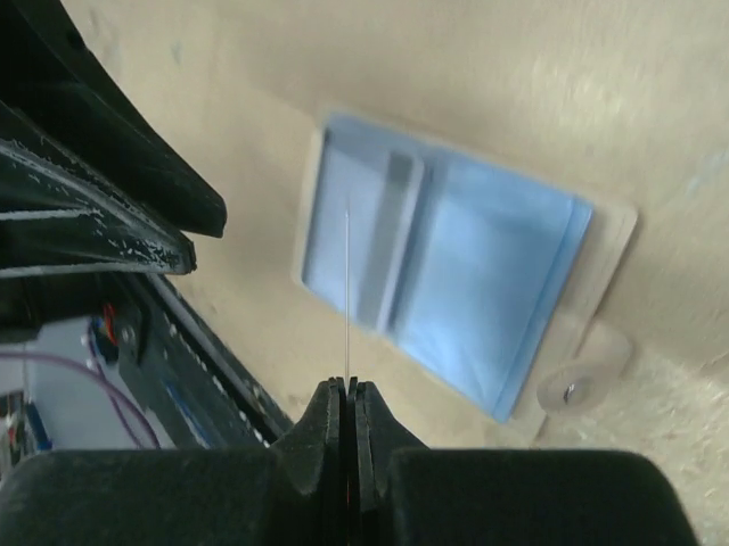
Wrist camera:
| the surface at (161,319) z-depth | 17.2 inches |
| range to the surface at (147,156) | 6.9 inches |
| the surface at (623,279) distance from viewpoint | 6.7 inches |
